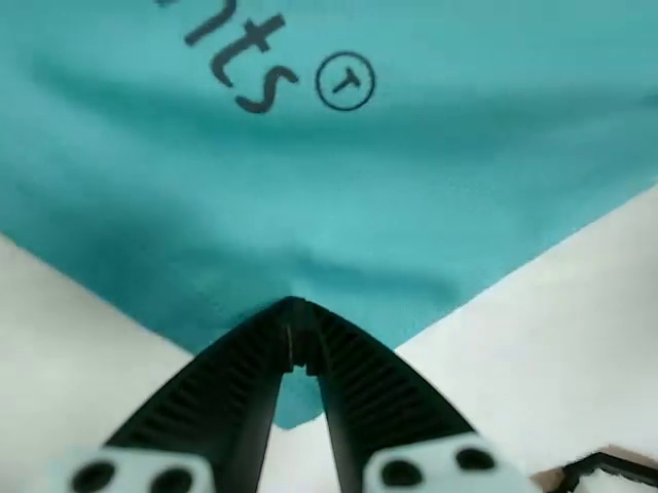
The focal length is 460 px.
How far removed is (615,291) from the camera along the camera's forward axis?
15.9cm

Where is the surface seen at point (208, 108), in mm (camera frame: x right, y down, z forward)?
(-28, -33, 109)

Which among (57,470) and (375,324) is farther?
(375,324)

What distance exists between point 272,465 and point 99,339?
0.090m

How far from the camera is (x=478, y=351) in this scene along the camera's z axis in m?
0.167

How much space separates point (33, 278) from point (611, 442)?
0.240 m

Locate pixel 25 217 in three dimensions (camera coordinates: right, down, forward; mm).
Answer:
(-76, -8, 116)

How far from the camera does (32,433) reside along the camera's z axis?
0.533 feet

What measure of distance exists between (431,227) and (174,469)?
0.295 feet

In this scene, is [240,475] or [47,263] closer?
[240,475]

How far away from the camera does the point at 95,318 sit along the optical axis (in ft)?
0.456

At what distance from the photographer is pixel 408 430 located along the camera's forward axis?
8.5 centimetres

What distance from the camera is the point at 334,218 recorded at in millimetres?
127

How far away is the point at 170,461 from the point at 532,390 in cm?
15.4

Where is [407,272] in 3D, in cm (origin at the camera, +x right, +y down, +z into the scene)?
(2.3, 0.8, 13.9)

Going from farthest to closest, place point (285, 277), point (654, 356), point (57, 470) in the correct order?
point (654, 356)
point (285, 277)
point (57, 470)

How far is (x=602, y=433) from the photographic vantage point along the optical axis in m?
0.207

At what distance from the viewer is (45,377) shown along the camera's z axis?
0.149 meters

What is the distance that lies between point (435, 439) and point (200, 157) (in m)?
0.082

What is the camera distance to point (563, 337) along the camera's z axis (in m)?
0.169

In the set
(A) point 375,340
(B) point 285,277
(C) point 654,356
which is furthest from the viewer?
(C) point 654,356

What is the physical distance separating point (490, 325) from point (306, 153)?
9.0cm

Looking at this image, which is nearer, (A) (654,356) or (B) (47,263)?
(B) (47,263)
